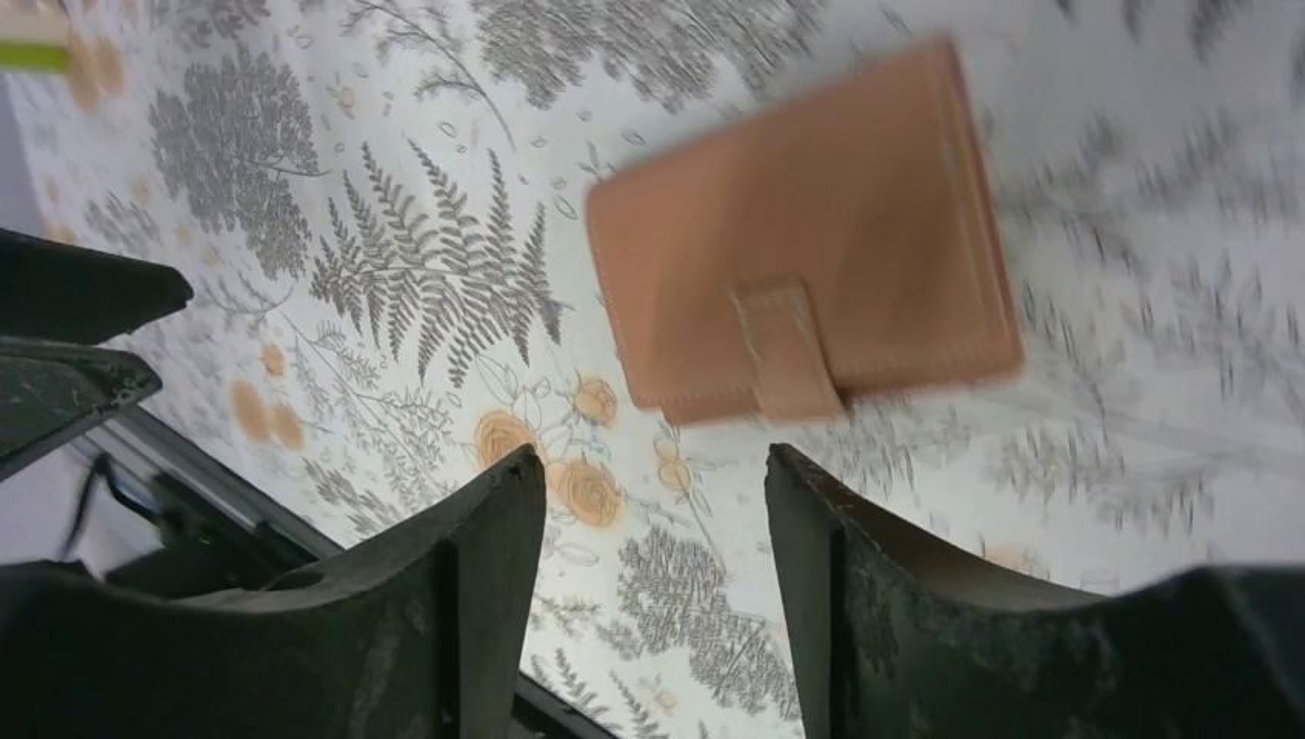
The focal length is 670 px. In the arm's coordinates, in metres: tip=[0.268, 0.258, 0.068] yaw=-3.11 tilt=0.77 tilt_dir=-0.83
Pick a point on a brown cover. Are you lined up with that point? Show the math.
Brown cover: pixel (794, 242)
Spot straight below the gripper: (740, 402)
Error right in the picture ≈ 0.014 m
Error up in the picture ≈ 0.045 m
Picture right, in the arm's axes = (cos(yaw), sin(yaw)) = (cos(-3.11), sin(-3.11)) = (-1.000, -0.032)
Picture up, in the arm's axes = (-sin(yaw), cos(yaw)) = (0.032, -1.000)
Move = error right × picture right + error up × picture up = 0.014 × (-1.000, -0.032) + 0.045 × (0.032, -1.000) = (-0.013, -0.045) m
Goal = tip + move = (0.268, 0.258) + (-0.013, -0.045) = (0.255, 0.213) m
Distance to move = √((-0.013)² + (-0.045)²) = 0.047 m
Lined up (within 0.02 m)? 0.047 ≥ 0.02, so no
